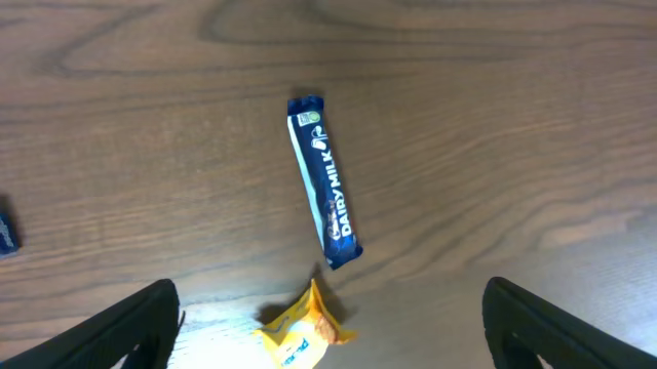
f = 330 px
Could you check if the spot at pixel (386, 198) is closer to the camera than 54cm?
Yes.

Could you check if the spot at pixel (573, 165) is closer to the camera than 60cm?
Yes.

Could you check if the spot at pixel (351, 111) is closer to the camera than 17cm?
No.

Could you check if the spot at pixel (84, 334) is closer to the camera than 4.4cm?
No.

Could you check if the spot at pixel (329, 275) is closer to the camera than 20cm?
No.

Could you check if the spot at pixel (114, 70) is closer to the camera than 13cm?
No.

